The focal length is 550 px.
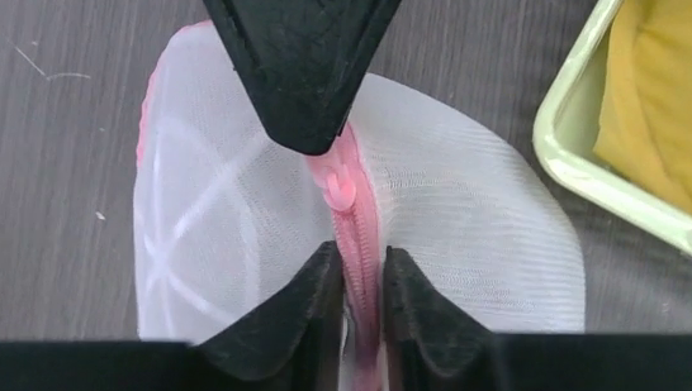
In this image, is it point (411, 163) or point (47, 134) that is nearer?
point (411, 163)

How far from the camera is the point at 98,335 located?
1.025 ft

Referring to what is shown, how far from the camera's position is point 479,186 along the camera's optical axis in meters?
0.170

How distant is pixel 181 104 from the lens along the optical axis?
17.6 cm

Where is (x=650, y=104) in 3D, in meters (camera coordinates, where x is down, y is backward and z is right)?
(-0.038, -0.221, 0.127)

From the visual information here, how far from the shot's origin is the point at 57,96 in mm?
324

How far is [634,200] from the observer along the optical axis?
17.0cm

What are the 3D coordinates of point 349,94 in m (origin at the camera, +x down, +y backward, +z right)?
(-0.019, -0.104, 0.001)

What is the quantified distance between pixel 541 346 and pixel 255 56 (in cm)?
7.9

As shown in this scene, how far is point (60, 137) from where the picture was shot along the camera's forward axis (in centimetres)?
32.2

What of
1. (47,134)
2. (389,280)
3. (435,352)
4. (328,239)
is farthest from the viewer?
(47,134)

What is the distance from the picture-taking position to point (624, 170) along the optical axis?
8.79 inches

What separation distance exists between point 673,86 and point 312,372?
0.669ft

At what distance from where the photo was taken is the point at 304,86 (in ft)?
0.335

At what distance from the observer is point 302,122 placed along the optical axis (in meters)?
0.107

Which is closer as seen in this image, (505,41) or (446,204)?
(446,204)

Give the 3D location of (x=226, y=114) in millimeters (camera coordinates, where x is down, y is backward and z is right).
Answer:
(-24, -165, -36)

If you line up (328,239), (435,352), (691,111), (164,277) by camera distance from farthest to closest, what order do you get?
(691,111) > (164,277) > (328,239) > (435,352)

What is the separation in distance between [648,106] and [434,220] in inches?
5.02

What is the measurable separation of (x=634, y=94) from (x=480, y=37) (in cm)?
7.7

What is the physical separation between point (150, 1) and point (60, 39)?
0.061m

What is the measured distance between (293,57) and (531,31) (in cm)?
19.8
